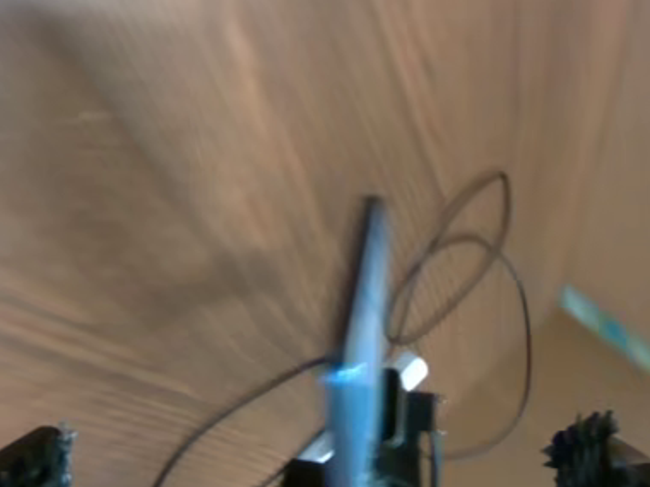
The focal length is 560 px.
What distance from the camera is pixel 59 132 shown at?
247mm

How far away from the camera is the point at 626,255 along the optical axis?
832mm

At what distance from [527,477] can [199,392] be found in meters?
0.73

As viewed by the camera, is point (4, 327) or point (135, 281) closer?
point (4, 327)

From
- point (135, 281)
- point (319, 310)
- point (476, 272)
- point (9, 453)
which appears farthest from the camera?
point (476, 272)

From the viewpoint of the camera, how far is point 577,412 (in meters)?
1.00

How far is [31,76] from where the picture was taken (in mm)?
226

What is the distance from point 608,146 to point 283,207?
50.7cm

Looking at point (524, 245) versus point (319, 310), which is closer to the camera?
point (319, 310)

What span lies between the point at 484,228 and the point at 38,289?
1.557 ft

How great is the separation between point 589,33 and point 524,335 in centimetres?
66.2

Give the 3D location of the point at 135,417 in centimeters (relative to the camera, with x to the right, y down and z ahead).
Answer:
(-14.4, 13.3, 41.1)

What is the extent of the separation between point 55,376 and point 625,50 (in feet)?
1.99

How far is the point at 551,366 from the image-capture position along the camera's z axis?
3.440ft

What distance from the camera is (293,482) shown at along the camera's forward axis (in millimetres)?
283

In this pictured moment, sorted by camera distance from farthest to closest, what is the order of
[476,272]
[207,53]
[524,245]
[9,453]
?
[524,245] > [476,272] > [207,53] > [9,453]

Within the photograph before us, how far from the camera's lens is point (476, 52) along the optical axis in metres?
0.42

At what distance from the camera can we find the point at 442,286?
0.65 m

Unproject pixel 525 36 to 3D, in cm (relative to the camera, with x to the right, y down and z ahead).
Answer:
(15.9, -16.5, 45.4)

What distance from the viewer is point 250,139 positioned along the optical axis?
1.067 ft

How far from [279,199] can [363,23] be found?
121mm

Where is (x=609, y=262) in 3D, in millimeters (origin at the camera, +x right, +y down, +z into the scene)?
(439, 30, 877)
